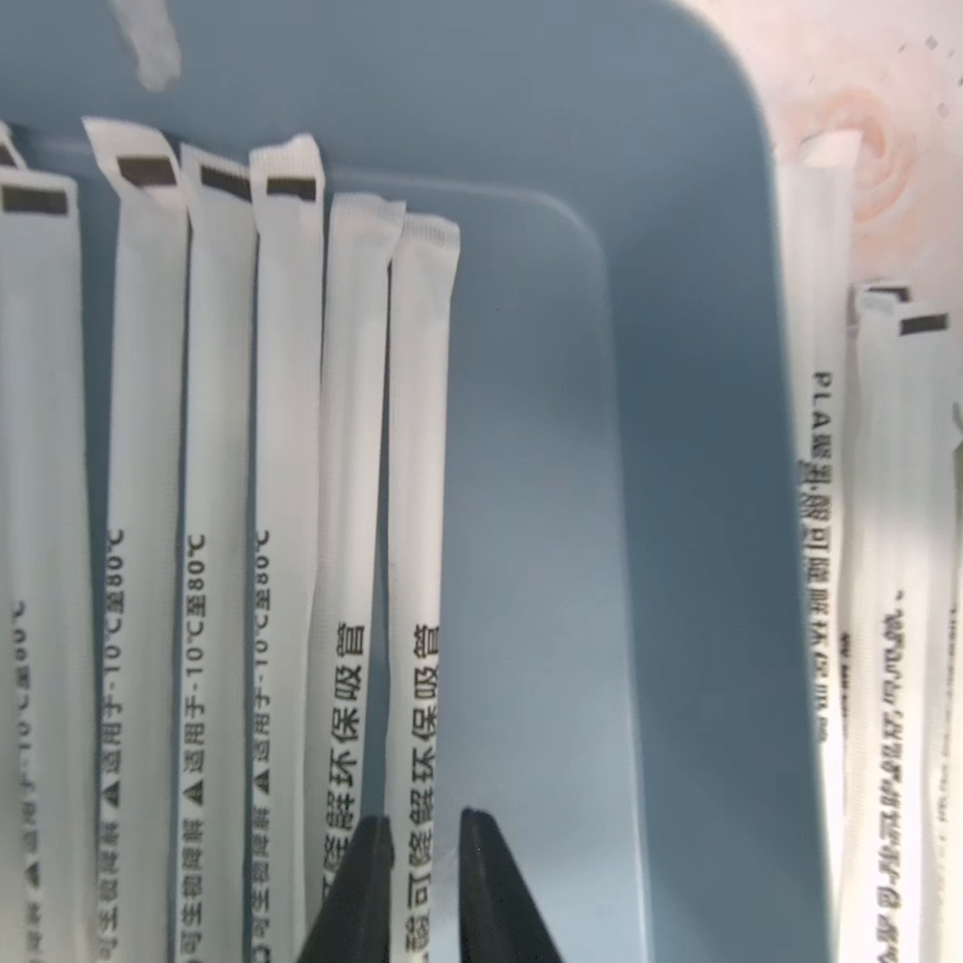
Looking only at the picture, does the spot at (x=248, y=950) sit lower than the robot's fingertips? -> yes
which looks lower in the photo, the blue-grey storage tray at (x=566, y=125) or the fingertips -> the fingertips
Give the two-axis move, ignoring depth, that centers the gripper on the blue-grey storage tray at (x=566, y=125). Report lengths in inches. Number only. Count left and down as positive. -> -1.1, -4.1
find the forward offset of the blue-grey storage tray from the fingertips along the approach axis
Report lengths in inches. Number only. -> 2.6
